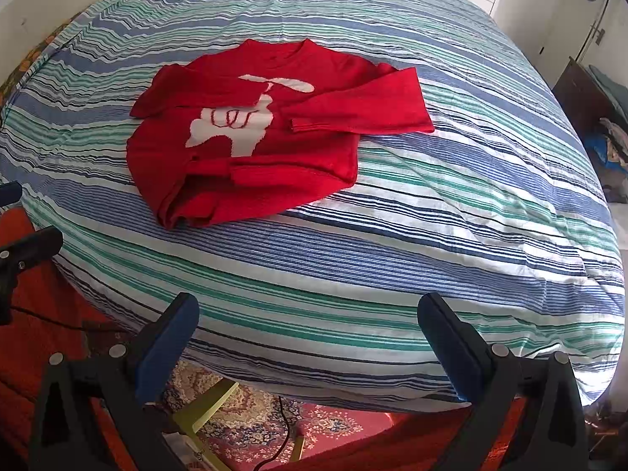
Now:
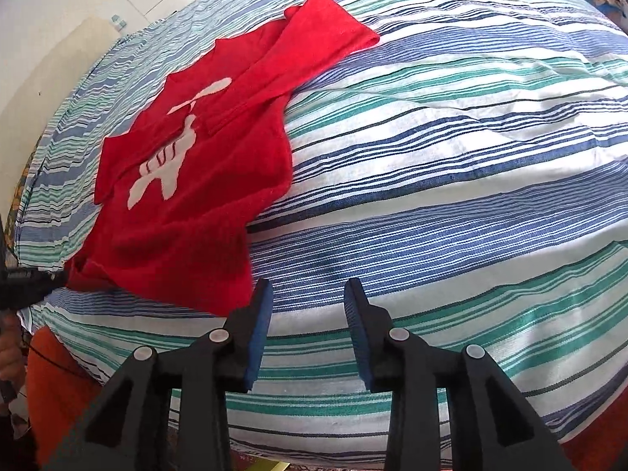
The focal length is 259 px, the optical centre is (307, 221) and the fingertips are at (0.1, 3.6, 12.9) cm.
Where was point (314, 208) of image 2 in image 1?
[361, 226]
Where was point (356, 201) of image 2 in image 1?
[387, 234]
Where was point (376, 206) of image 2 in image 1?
[395, 242]
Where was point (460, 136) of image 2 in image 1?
[453, 226]
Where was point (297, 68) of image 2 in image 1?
[373, 120]
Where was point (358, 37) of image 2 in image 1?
[421, 124]
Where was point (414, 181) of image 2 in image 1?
[420, 238]
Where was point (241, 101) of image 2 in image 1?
[323, 118]
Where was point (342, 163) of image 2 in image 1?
[385, 208]
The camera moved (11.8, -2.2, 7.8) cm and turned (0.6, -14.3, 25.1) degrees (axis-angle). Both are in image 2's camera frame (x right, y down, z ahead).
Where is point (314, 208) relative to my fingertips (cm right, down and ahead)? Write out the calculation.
Same point in image 1: (361, 226)
Lens distortion: small
Without the rotation = (361, 226) rotated by (-0.6, 14.3, -25.1) degrees = (429, 189)
Disparity in x = 429 − 314 = 115 px
Pixels from centre = 429 − 307 = 122 px
Depth = (focal length × move right − pixels from centre × move ahead) / disparity = (259 × 11.8 − 122 × 7.8) / 115 = (3056.2 − 951.6) / 115 = 2104.6 / 115 = 18.3 cm
Right of the camera = (x − centre x) × depth / focal length = (314 − 307) × 18.3 / 259 = 0.5 cm
Down from the camera = (y − centre y) × depth / focal length = (208 − 221) × 18.3 / 259 = -0.9 cm
From the fingertips = (right, down, depth) − fingertips = (0.5, -0.9, 18.3) − (0.1, 3.6, 12.9) = (0.4, -4.5, 5.4) cm
Would the fingertips close on that exact spot? no
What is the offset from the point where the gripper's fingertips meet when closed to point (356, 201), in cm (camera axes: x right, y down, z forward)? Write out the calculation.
Same point in image 1: (387, 234)
Lens distortion: small
Without the rotation = (387, 234) rotated by (-0.6, 14.3, -25.1) degrees = (462, 184)
Disparity in x = 462 − 356 = 106 px
Pixels from centre = 462 − 307 = 155 px
Depth = (focal length × move right − pixels from centre × move ahead) / disparity = (259 × 11.8 − 155 × 7.8) / 106 = (3056.2 − 1209) / 106 = 1847.2 / 106 = 17.4 cm
Right of the camera = (x − centre x) × depth / focal length = (356 − 307) × 17.4 / 259 = 3.3 cm
Down from the camera = (y − centre y) × depth / focal length = (201 − 221) × 17.4 / 259 = -1.3 cm
From the fingertips = (right, down, depth) − fingertips = (3.3, -1.3, 17.4) − (0.1, 3.6, 12.9) = (3.2, -4.9, 4.5) cm
Would the fingertips close on that exact spot? no
